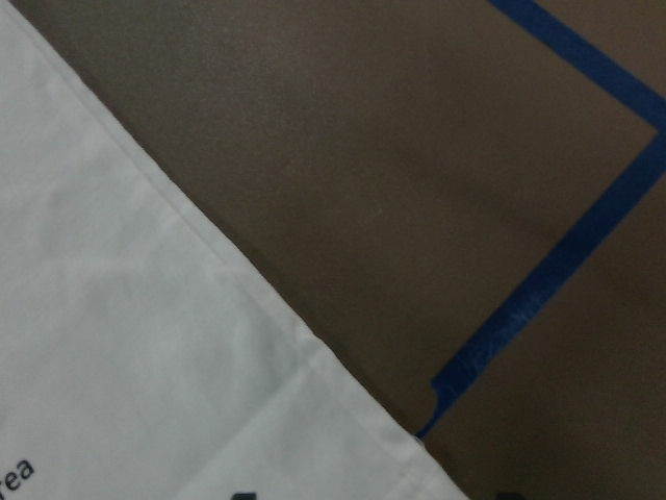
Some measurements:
- Distance of the spot at (498, 77) from camera < 4 inches? True or false?
- False.
- camera to the spot at (563, 316) distance pls
(in inches) Reply in plain English.
- 6.2 inches from the camera.
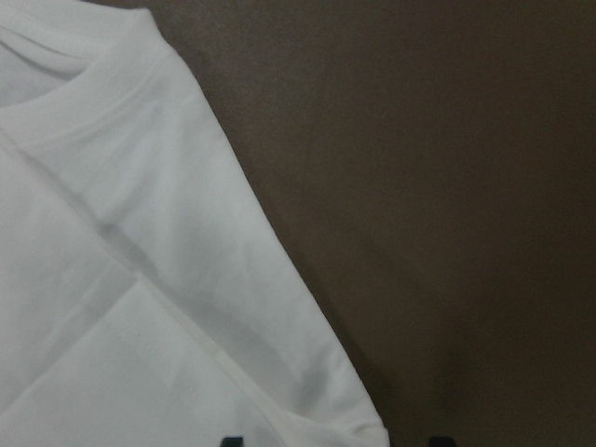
- Distance of the spot at (23, 282) from camera < 11 inches? True or false?
- True.
- camera to the spot at (47, 412) distance pls
(in inches) Reply in plain English.
- 6.7 inches from the camera.
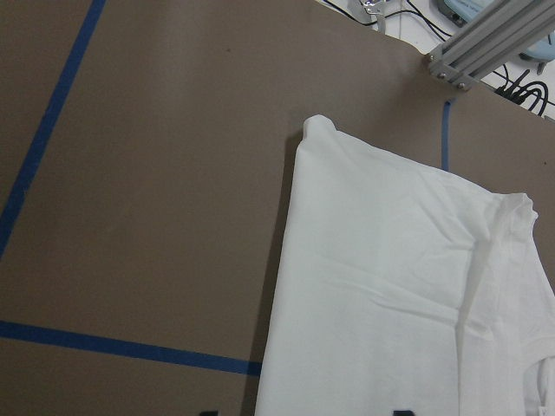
- Distance of the spot at (28, 113) from camera < 25 inches? True or false?
- True.
- camera to the spot at (75, 100) distance pls
(in inches) Reply in plain English.
- 12.6 inches from the camera.
